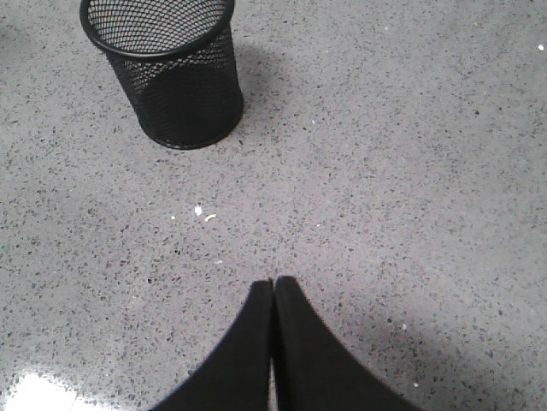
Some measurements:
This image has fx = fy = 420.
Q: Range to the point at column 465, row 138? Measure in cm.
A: ~31.5 cm.
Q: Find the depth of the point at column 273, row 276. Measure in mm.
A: ~268 mm.
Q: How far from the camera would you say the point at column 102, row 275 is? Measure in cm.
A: ~27.0 cm.
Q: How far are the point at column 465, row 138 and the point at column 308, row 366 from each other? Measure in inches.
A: ~11.3 in.
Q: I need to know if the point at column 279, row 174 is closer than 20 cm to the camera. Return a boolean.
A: False
